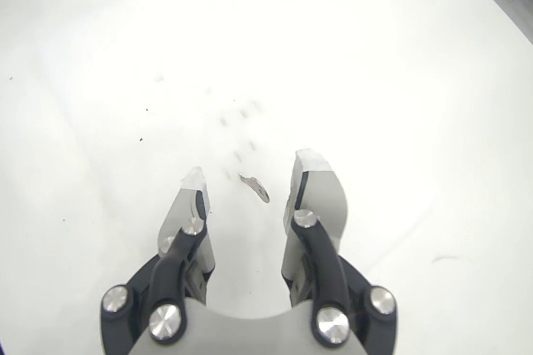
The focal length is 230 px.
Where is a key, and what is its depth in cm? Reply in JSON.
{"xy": [255, 187], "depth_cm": 16.8}
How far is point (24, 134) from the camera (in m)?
0.169
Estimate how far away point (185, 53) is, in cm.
19.5
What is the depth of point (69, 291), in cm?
14.3
